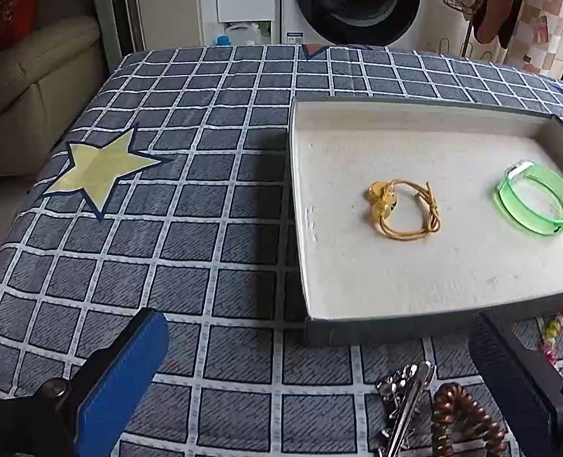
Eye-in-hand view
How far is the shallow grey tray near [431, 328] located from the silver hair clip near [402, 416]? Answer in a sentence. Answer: A straight line from the shallow grey tray near [431, 328] to the silver hair clip near [402, 416] would be 5.2 centimetres long.
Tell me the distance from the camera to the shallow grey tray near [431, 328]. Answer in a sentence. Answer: The distance from the camera to the shallow grey tray near [431, 328] is 18.2 centimetres.
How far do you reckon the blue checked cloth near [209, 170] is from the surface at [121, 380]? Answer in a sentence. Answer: The estimated distance from the surface at [121, 380] to the blue checked cloth near [209, 170] is 23.2 centimetres.
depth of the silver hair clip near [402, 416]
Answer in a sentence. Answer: Judging by eye, the silver hair clip near [402, 416] is 15.9 centimetres from the camera.
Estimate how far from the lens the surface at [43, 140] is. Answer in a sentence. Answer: From the viewpoint of this photo, the surface at [43, 140] is 90.1 centimetres away.
